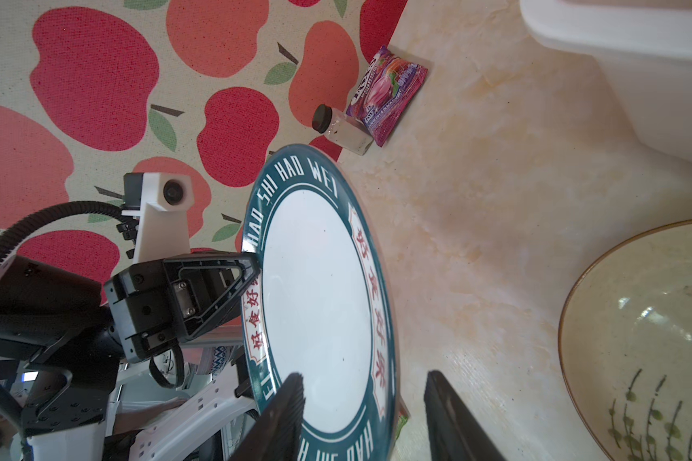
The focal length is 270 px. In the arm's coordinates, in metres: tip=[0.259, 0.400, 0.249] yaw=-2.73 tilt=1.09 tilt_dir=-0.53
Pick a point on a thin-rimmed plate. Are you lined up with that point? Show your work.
Thin-rimmed plate: pixel (654, 324)
Going straight down, the gripper lands at: (377, 388)
Gap right in the image ~ 0.068 m
Gap up in the image ~ 0.027 m
Image right, in the arm's axes = (cos(yaw), sin(yaw)) = (cos(-2.73), sin(-2.73)) = (-0.916, -0.400)
Image up, in the arm's axes = (-sin(yaw), cos(yaw)) = (0.400, -0.916)
Move = gap right * image right + gap up * image up = 0.068 * (-0.916, -0.400) + 0.027 * (0.400, -0.916) = (-0.051, -0.052) m
Goal = tip + move = (0.259, 0.400) + (-0.051, -0.052) = (0.208, 0.348) m
Distance to move = sqrt((-0.051)**2 + (-0.052)**2) = 0.073 m
Lined up (within 0.02 m)? 0.073 >= 0.02, so no
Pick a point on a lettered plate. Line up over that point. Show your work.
Lettered plate: pixel (317, 310)
Going straight down, the gripper lands at: (377, 388)
Gap right in the image ~ -0.065 m
Gap up in the image ~ 0.031 m
Image right, in the arm's axes = (cos(yaw), sin(yaw)) = (cos(-2.73), sin(-2.73)) = (-0.916, -0.400)
Image up, in the arm's axes = (-sin(yaw), cos(yaw)) = (0.400, -0.916)
Move = gap right * image right + gap up * image up = -0.065 * (-0.916, -0.400) + 0.031 * (0.400, -0.916) = (0.072, -0.002) m
Goal = tip + move = (0.259, 0.400) + (0.072, -0.002) = (0.331, 0.398) m
Distance to move = sqrt(0.072**2 + (-0.002)**2) = 0.072 m
Already lined up (within 0.02 m)? 0.072 >= 0.02, so no
